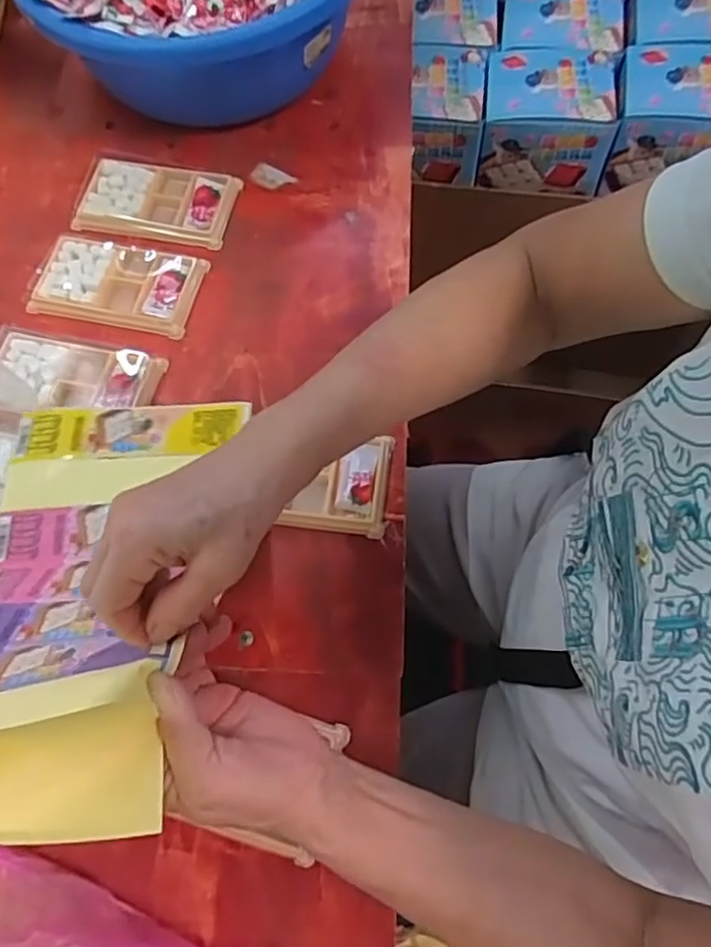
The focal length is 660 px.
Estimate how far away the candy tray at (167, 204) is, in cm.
59.5
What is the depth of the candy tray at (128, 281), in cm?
56.4
